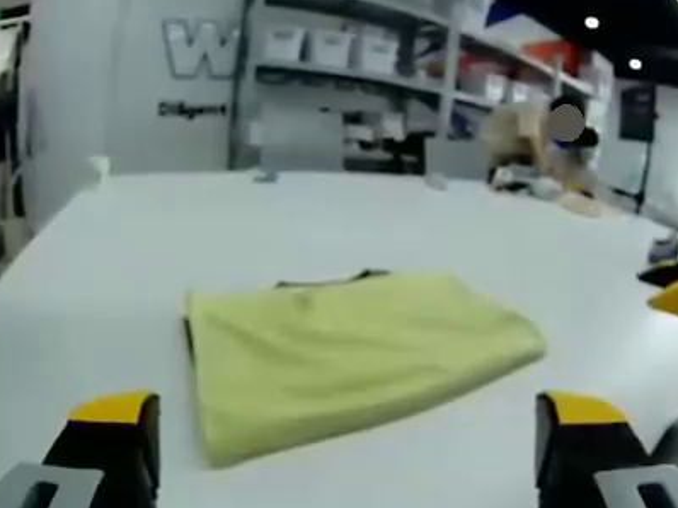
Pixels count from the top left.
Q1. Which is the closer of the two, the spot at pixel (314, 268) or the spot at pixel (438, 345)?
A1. The spot at pixel (438, 345)

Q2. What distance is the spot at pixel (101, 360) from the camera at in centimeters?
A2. 28.3 cm

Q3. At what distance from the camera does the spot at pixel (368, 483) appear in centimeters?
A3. 21.5 cm

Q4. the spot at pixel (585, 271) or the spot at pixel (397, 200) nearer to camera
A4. The spot at pixel (585, 271)

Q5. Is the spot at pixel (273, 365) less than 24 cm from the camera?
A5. Nope

